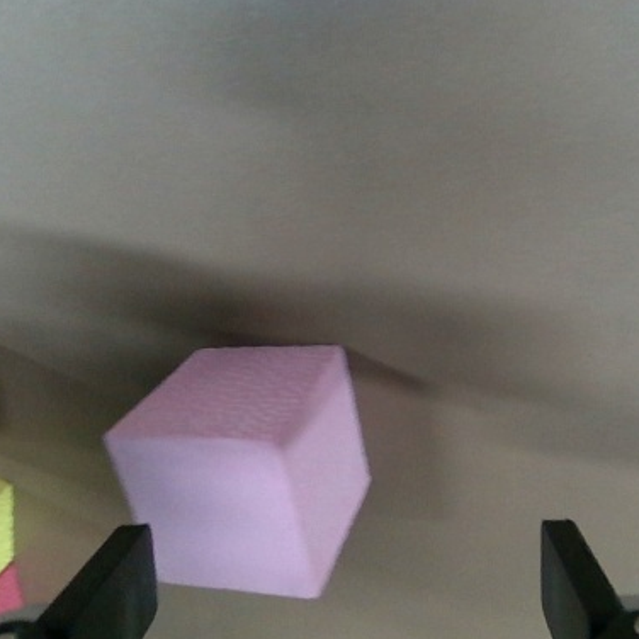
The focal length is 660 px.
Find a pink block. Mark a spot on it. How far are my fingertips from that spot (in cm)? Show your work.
Where the fingertips would meet: at (350, 531), depth ≈ 16.4 cm
Pink block: at (240, 459), depth ≈ 19.2 cm
Ahead = object depth - fingertip depth = 19.2 - 16.4 = 2.8 cm
Right of the fingertips ≈ -3.4 cm
Down from the fingertips ≈ -1.1 cm
Total distance = sqrt(ahead^2 + right^2 + down^2) = sqrt(2.8^2 + (-3.4)^2 + (-1.1)^2) = 4.5 cm
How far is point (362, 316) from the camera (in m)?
0.230
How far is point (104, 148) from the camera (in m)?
0.229
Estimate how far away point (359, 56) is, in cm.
19.2
